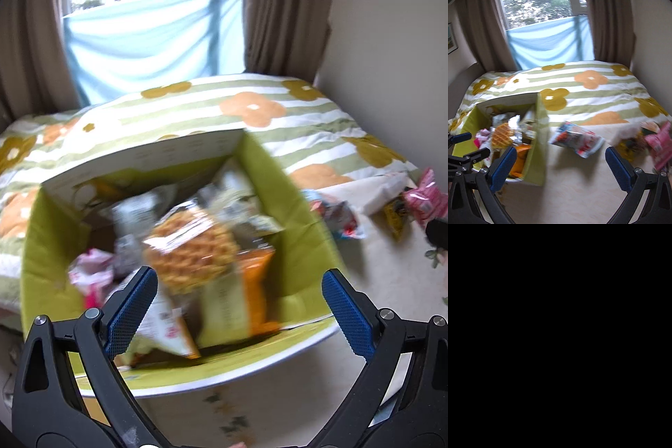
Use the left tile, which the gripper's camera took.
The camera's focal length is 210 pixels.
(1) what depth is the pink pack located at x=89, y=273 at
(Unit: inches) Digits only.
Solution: 8.7
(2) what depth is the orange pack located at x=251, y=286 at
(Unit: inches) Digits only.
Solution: 8.1
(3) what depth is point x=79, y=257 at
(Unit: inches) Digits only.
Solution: 8.8
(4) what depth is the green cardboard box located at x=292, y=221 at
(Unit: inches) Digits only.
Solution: 9.0
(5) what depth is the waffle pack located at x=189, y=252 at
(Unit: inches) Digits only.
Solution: 7.8
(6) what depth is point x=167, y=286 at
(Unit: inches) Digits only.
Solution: 7.7
